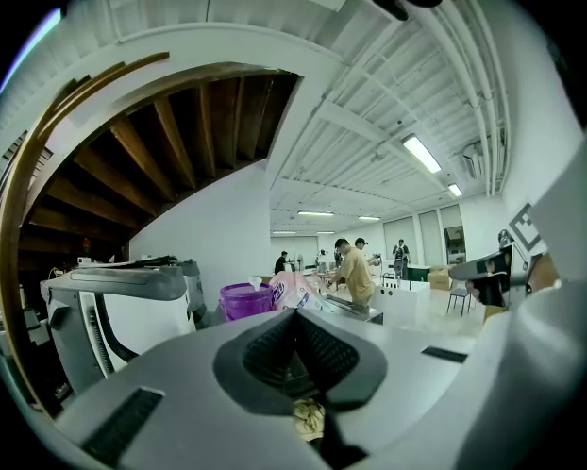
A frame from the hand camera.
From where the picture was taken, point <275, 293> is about 45 cm away.
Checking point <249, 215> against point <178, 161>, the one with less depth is point <178, 161>.
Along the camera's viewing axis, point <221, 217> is 159 cm out.
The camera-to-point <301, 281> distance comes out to 49 cm.
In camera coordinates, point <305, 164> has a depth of 226 cm.
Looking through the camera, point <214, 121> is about 91 cm away.
